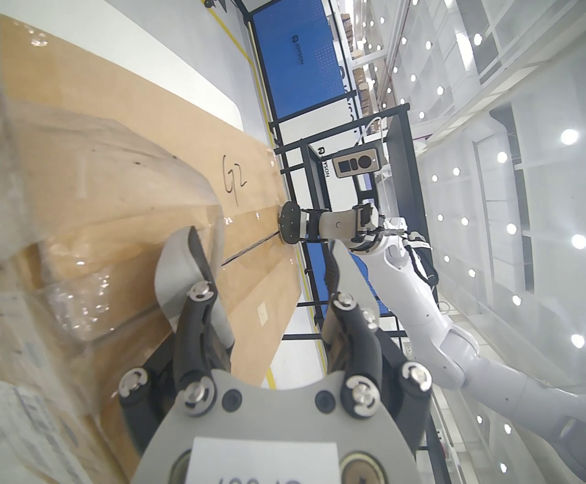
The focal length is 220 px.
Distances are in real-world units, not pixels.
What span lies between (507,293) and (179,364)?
5948 millimetres

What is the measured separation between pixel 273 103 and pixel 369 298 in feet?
11.352

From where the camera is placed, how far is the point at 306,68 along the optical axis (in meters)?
2.702

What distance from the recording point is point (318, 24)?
8.410 ft

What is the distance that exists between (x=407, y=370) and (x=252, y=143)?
26.7cm

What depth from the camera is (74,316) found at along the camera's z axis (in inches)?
3.14

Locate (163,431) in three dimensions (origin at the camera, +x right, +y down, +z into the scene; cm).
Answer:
(-2.9, 4.5, 5.1)

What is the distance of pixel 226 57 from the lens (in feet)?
6.968

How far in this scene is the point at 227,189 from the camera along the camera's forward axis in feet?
0.647

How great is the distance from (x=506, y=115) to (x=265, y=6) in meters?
4.458

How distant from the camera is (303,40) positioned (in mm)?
2652

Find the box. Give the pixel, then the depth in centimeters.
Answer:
[151,114], 13.1 centimeters

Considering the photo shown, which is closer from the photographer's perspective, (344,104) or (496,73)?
(344,104)

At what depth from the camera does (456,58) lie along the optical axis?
368.9 cm

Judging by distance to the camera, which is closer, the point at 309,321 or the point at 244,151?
the point at 244,151

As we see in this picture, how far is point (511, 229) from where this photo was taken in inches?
145.37

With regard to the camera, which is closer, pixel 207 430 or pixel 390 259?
pixel 207 430

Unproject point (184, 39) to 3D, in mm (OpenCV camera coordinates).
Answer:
(-695, -1508, 1496)
